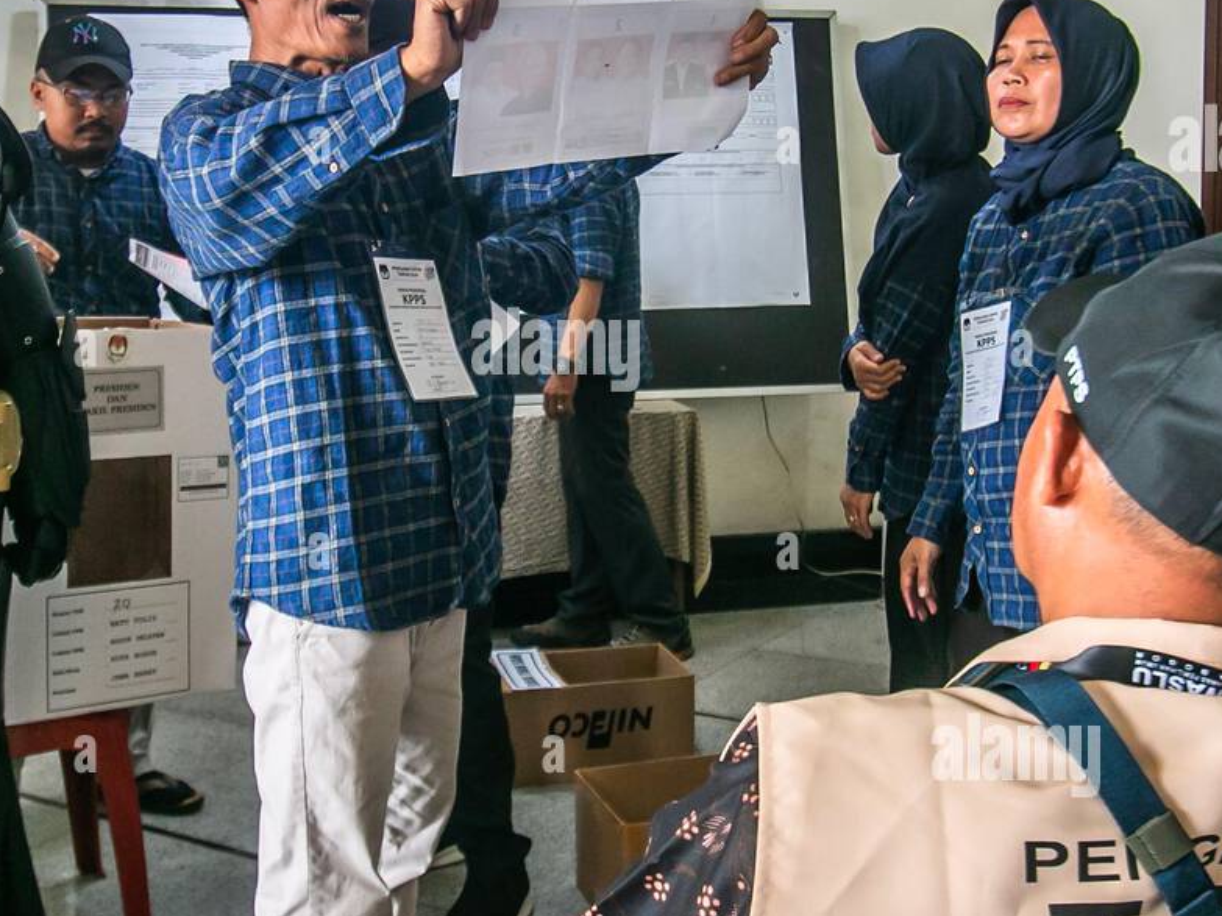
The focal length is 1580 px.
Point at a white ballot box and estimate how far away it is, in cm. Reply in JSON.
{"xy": [136, 539], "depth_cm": 204.2}
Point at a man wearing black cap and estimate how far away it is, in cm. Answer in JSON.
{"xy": [1096, 727], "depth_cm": 92.7}
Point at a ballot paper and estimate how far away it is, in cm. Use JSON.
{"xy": [604, 2], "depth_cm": 154.4}
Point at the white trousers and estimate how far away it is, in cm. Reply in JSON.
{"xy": [345, 809], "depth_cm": 162.3}
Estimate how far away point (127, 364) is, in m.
2.003
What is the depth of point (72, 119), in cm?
242.1
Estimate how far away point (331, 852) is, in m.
1.624
